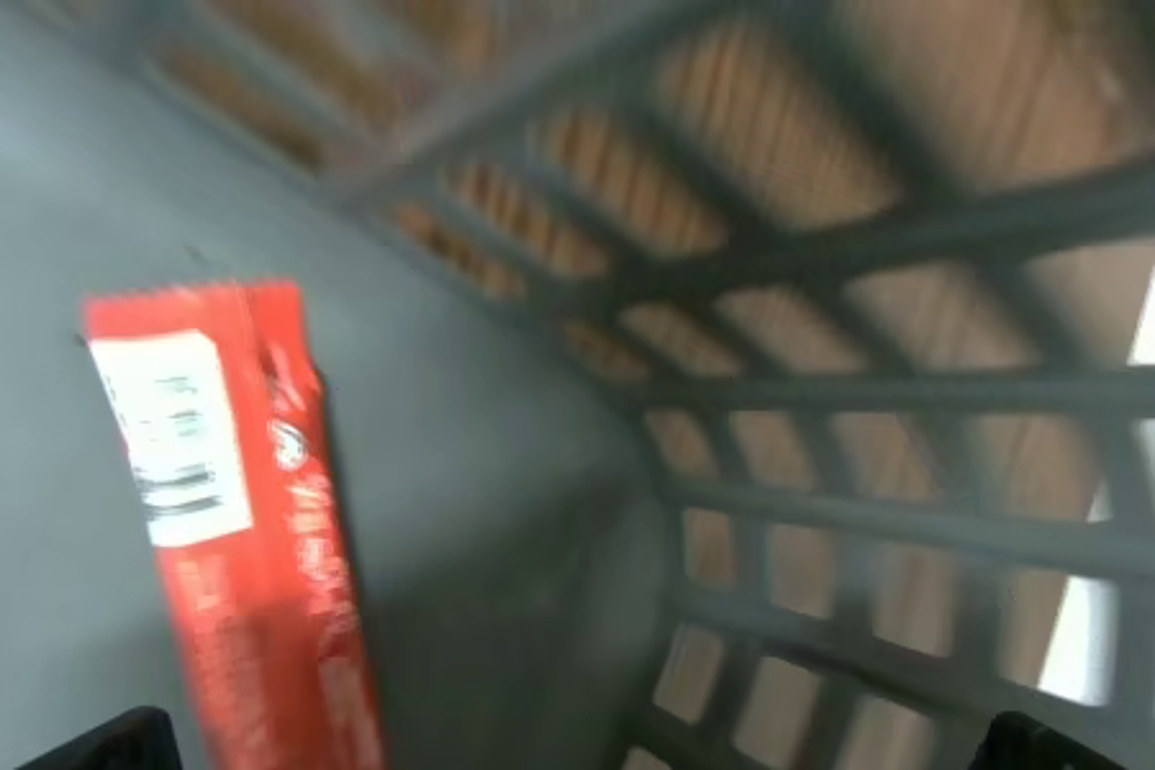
The red snack packet near (214, 388) and the white barcode label near (162, 370) are eight millimetres apart.
Based on the photo, the length of the white barcode label is estimated at thirty-three millimetres.
